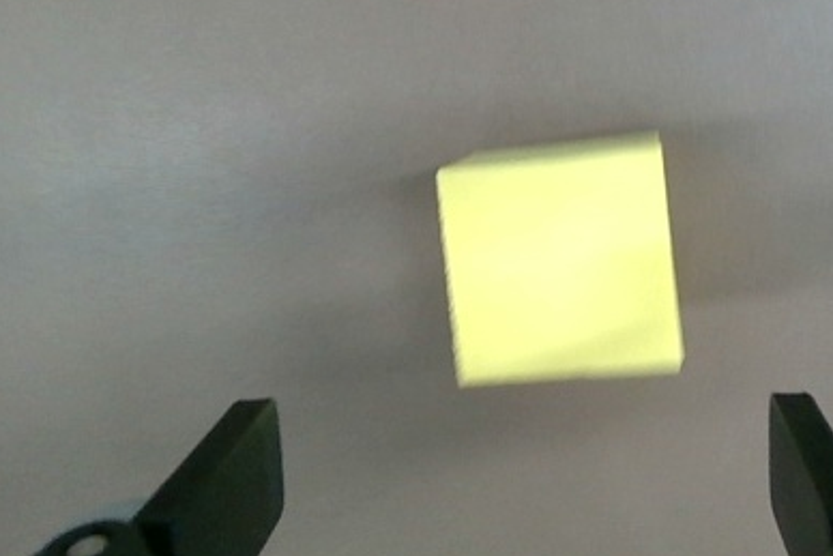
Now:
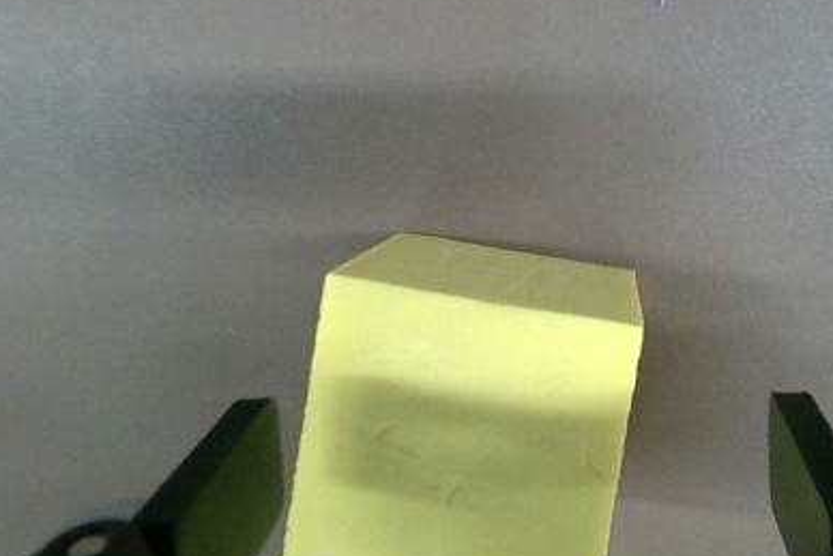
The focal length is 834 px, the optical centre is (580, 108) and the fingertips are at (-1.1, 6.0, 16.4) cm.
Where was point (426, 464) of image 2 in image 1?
[538, 288]
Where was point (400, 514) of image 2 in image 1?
[531, 323]
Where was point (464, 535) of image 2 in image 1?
[577, 328]
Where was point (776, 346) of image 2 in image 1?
[784, 164]
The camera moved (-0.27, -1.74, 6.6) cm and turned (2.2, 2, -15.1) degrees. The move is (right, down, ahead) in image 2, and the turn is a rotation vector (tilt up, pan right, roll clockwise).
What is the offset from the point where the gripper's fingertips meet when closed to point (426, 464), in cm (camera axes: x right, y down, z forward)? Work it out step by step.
In image 1: (538, 288)
Lens distortion: small
Corrected for the turn = (538, 288) rotated by (-2.2, -2, 15.1) degrees = (458, 301)
Parallax in y = 301 - 464 = -163 px
Pixels from centre = 301 - 108 = 193 px
Depth = (focal length · move down - pixels from centre · move ahead) / parallax = (834 · (-1.74) - 193 · 6.6) / (-163) = (-1451.16 - 1273.8) / (-163) = -2724.96 / (-163) = 16.7 cm
Right of the camera = (x - centre x) · depth / focal length = (426 - 580) · 16.7 / 834 = -3.1 cm
Down from the camera = (y - centre y) · depth / focal length = (464 - 108) · 16.7 / 834 = 7.1 cm
Offset = (right, down, depth) - fingertips = (-3.1, 7.1, 16.7) - (-1.1, 6.0, 16.4) = (-2.0, 1.1, 0.3) cm
Is that point where the fingertips would close? maybe
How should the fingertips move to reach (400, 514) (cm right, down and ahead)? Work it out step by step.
In image 1: (531, 323)
Lens distortion: small
Corrected for the turn = (531, 323) rotated by (-2.2, -2, 15.1) degrees = (442, 334)
Parallax in y = 334 - 514 = -180 px
Pixels from centre = 334 - 108 = 226 px
Depth = (focal length · move down - pixels from centre · move ahead) / parallax = (834 · (-1.74) - 226 · 6.6) / (-180) = (-1451.16 - 1491.6) / (-180) = -2942.76 / (-180) = 16.3 cm
Right of the camera = (x - centre x) · depth / focal length = (400 - 580) · 16.3 / 834 = -3.5 cm
Down from the camera = (y - centre y) · depth / focal length = (514 - 108) · 16.3 / 834 = 7.9 cm
Offset = (right, down, depth) - fingertips = (-3.5, 7.9, 16.3) - (-1.1, 6.0, 16.4) = (-2.4, 1.9, -0.1) cm
Is that point where the fingertips would close? no
